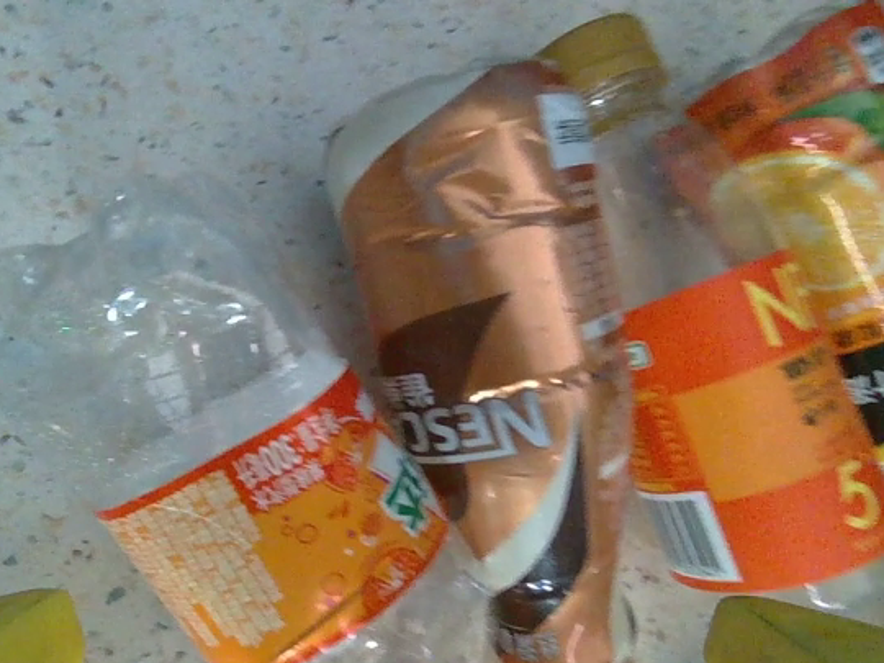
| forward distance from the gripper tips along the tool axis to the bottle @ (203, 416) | 22 mm |
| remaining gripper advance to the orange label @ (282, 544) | 17 mm |
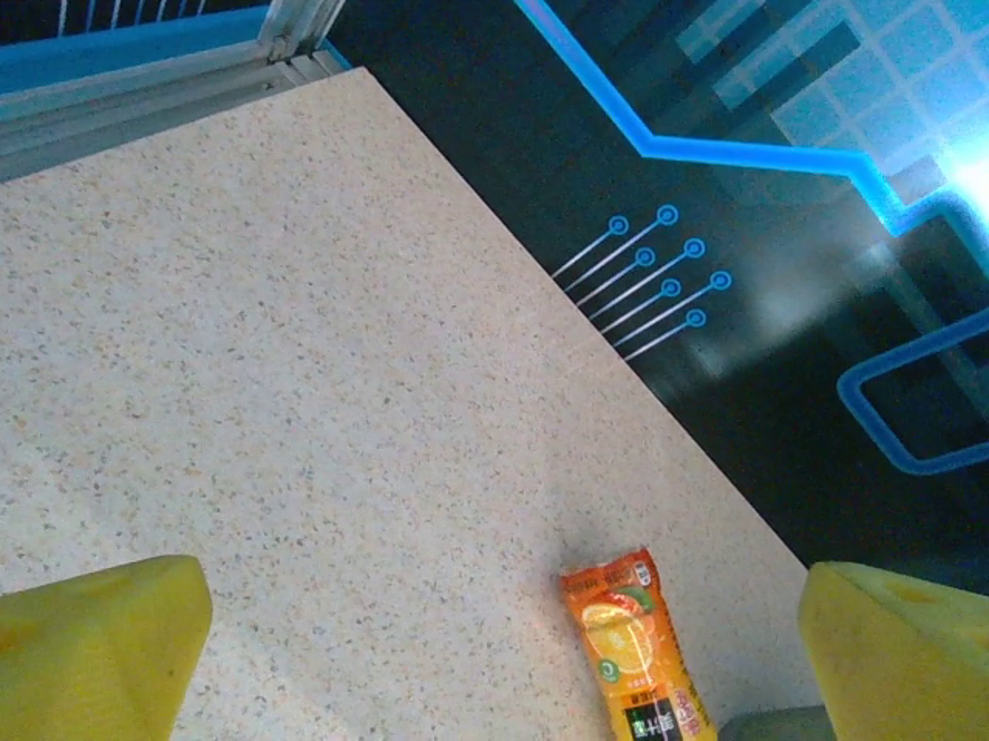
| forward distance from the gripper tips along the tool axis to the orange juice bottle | 202 mm |
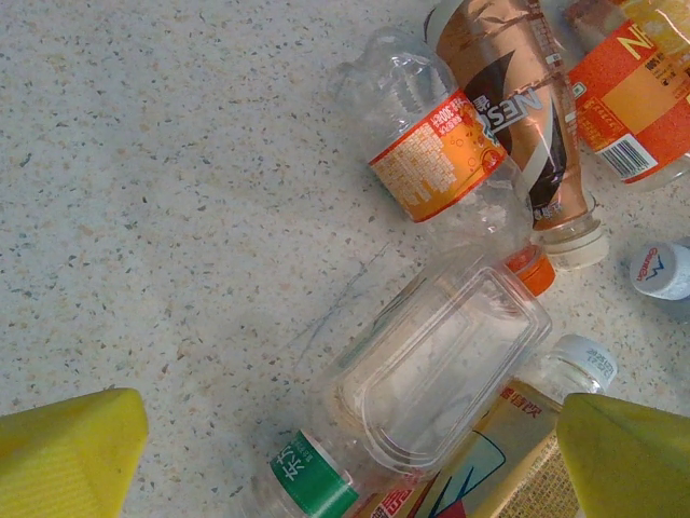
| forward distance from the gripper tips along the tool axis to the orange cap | 130 mm |
